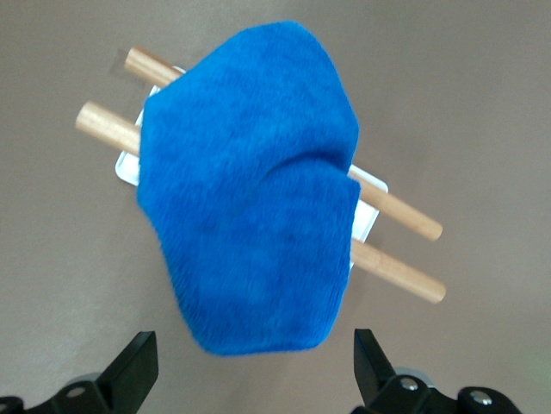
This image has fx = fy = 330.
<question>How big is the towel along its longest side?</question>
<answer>158 millimetres.</answer>
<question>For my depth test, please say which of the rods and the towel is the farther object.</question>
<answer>The rods.</answer>
